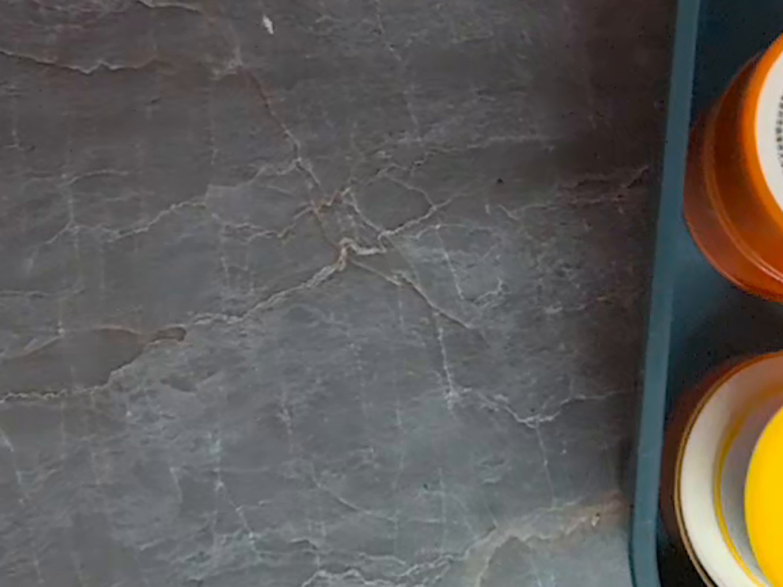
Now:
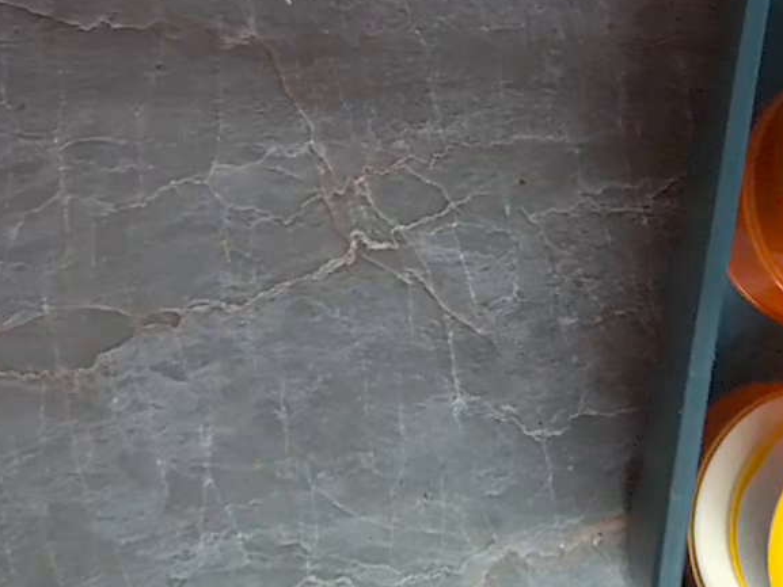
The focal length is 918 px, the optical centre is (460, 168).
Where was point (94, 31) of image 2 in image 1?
[94, 74]
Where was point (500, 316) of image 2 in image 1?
[486, 310]
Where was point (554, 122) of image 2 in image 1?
[526, 122]
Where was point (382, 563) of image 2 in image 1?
[387, 554]
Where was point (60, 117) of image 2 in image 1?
[67, 154]
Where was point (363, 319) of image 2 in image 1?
[356, 321]
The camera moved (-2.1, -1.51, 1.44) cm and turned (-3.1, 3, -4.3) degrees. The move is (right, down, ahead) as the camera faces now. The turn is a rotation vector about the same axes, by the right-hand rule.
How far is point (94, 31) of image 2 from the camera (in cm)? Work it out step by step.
In image 1: (94, 74)
Lens distortion: small, but non-square pixels can throw off triangulation
Depth ≈ 26.9 cm
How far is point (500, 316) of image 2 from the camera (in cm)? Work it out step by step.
In image 1: (486, 310)
Lens distortion: small, but non-square pixels can throw off triangulation
Depth ≈ 27.2 cm
